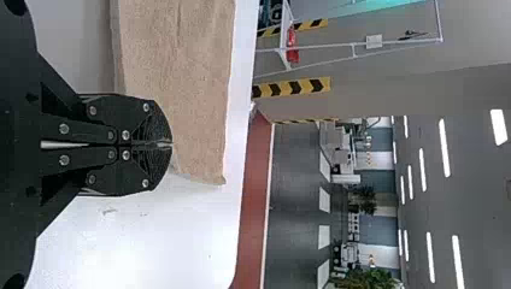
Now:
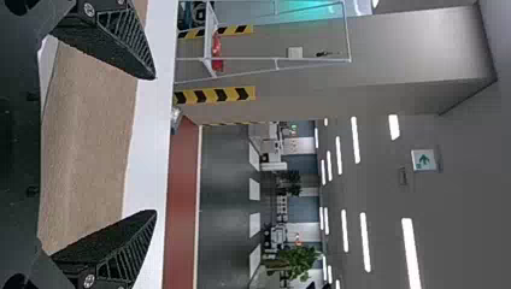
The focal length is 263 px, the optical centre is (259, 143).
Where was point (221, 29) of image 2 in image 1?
[296, 25]
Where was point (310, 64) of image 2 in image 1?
[392, 48]
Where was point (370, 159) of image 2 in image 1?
[466, 170]
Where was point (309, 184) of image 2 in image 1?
[385, 203]
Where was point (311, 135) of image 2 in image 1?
[388, 149]
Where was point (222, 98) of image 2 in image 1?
[296, 90]
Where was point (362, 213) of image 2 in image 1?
[454, 236]
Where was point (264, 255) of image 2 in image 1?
[333, 273]
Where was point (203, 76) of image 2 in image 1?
[278, 69]
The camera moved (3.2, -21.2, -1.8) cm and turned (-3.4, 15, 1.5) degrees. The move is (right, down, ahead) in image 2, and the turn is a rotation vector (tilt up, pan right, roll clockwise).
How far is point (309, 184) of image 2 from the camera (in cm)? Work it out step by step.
Same point in image 1: (385, 203)
Lens distortion: small
Corrected for the turn = (385, 203) rotated by (3.4, -15, -1.5) degrees = (308, 180)
Disparity in y = 180 - 184 = -4 px, too small to triangulate
Estimated depth ≈ 1277.3 cm
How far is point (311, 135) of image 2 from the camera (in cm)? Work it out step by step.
Same point in image 1: (388, 149)
Lens distortion: small
Corrected for the turn = (388, 149) rotated by (3.4, -15, -1.5) degrees = (311, 131)
Disparity in y = 131 - 135 = -4 px, too small to triangulate
Estimated depth ≈ 1322.2 cm
